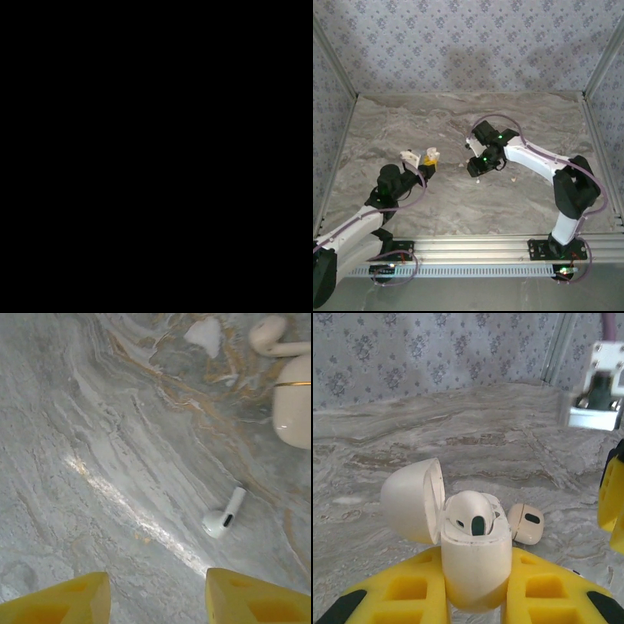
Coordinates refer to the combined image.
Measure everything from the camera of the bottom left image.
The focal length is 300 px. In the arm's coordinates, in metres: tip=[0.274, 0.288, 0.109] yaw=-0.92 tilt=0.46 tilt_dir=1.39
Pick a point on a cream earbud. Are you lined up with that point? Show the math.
Cream earbud: at (266, 338)
Spot straight below the gripper: (203, 516)
Gap right in the picture ≈ 0.032 m
Gap up in the picture ≈ 0.092 m
Picture right, in the arm's axes = (cos(yaw), sin(yaw)) = (cos(-0.92), sin(-0.92)) = (0.606, -0.796)
Picture up, in the arm's axes = (-sin(yaw), cos(yaw)) = (0.796, 0.606)
Move = gap right × picture right + gap up × picture up = 0.032 × (0.606, -0.796) + 0.092 × (0.796, 0.606) = (0.093, 0.030) m
New position = tip + move = (0.274, 0.288) + (0.093, 0.030) = (0.367, 0.318) m
Distance to move = √(0.093² + 0.030²) = 0.098 m
Lined up (within 0.02 m)? 0.098 ≥ 0.02, so no
